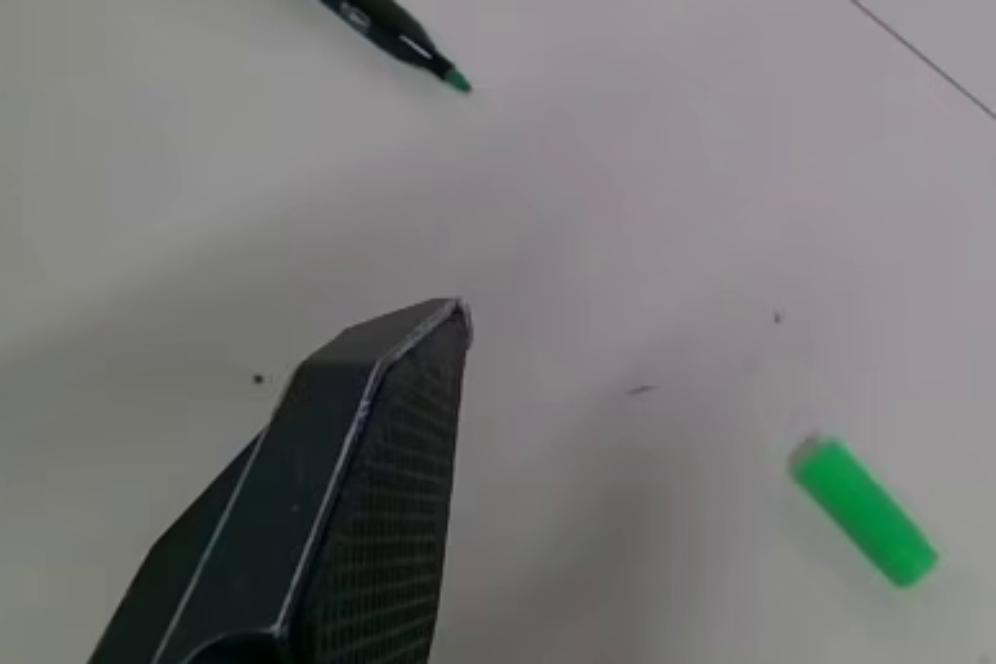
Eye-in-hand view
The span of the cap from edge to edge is 14 mm.
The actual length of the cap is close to 38 mm.
